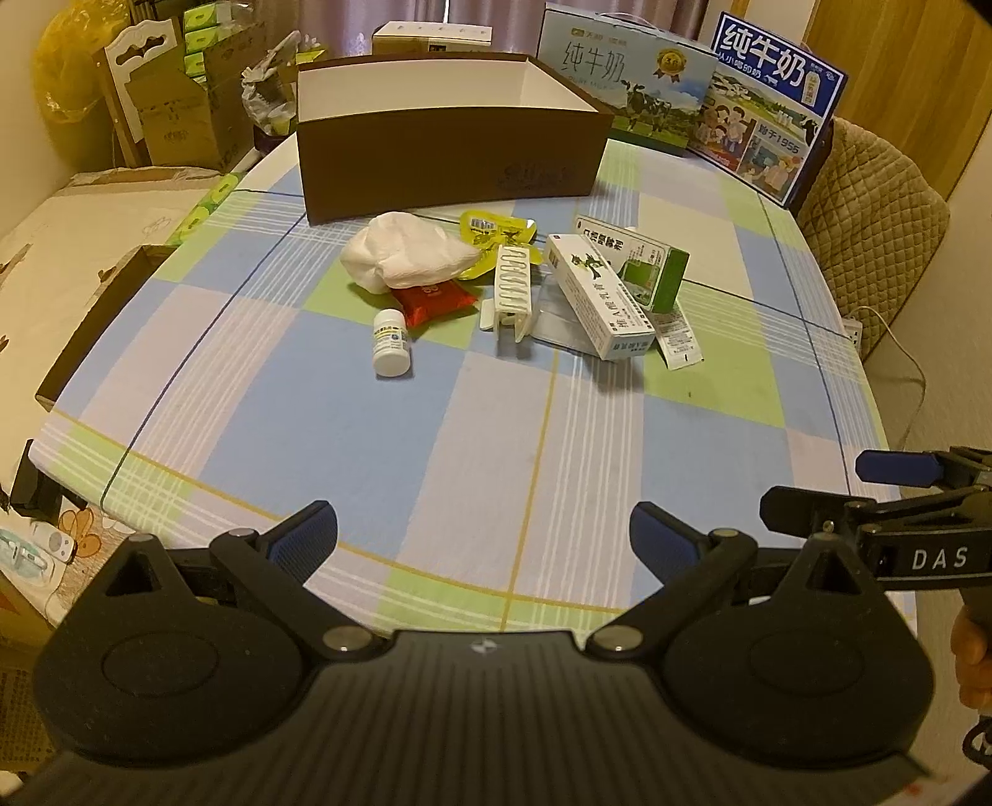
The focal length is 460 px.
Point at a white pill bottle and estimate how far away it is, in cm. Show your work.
Location: (390, 345)
Edges: (391, 309), (391, 377)
Size in pixels = 377 − 309 = 68 px
Actual size ≈ 5.2 cm
Depth = focal length × actual size / size in pixels = 460 × 5.2 / 68 = 35.2 cm
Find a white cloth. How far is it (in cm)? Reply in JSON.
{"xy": [401, 250], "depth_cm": 33.7}
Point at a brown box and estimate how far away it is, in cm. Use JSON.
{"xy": [425, 129], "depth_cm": 39.4}
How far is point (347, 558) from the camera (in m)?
0.256
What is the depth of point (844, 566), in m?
0.066
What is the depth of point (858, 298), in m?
0.765
